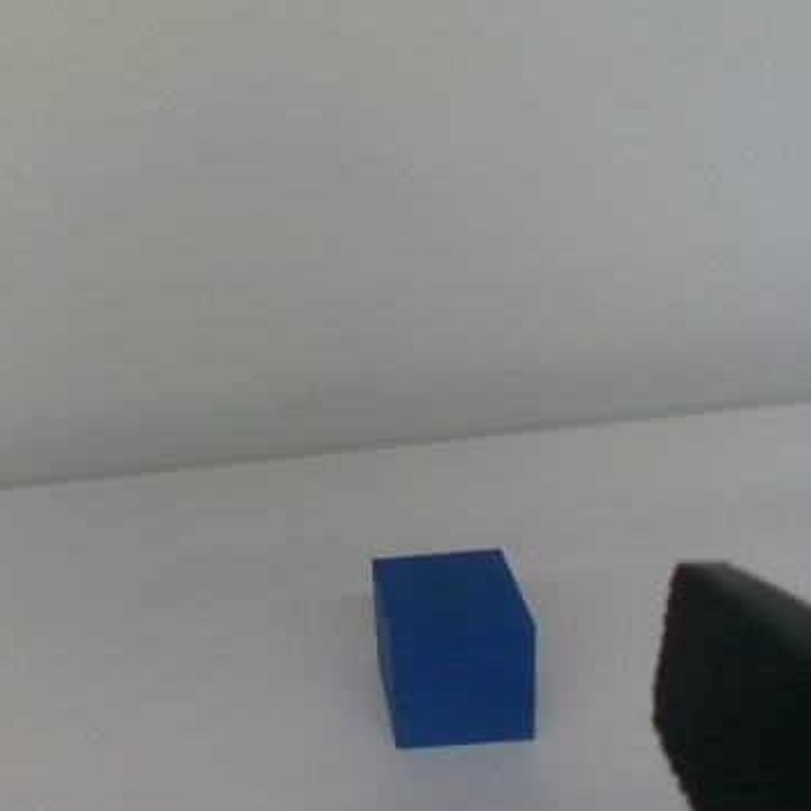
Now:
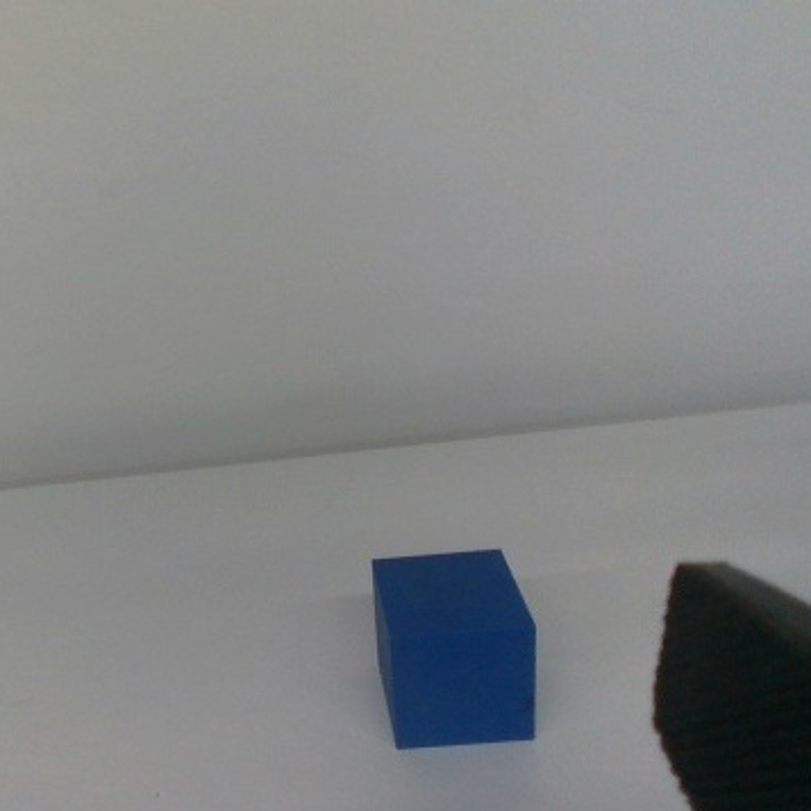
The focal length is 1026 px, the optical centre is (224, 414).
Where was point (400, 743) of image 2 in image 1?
[400, 744]
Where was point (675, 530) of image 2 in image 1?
[677, 530]
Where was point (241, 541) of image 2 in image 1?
[242, 541]
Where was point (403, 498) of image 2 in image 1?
[403, 498]
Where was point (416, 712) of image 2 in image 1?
[416, 712]
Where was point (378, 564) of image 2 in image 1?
[378, 564]
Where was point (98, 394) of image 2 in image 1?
[98, 393]
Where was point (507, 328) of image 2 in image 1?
[508, 327]
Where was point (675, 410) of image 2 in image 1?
[677, 409]
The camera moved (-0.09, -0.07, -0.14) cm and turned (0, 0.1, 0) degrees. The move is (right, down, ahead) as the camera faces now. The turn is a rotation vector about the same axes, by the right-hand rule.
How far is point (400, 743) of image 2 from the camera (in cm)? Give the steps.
In image 1: (400, 744)
Lens distortion: small
Without the rotation = (400, 744) rotated by (0, -0.1, 0) degrees = (398, 744)
Parallax in x = 398 − 400 = -2 px, too small to triangulate
Depth ≈ 37.4 cm
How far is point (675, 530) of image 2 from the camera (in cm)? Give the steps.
In image 1: (677, 530)
Lens distortion: small
Without the rotation = (677, 530) rotated by (0, -0.1, 0) degrees = (675, 530)
Parallax in x = 675 − 675 = 0 px, too small to triangulate
Depth ≈ 48.5 cm
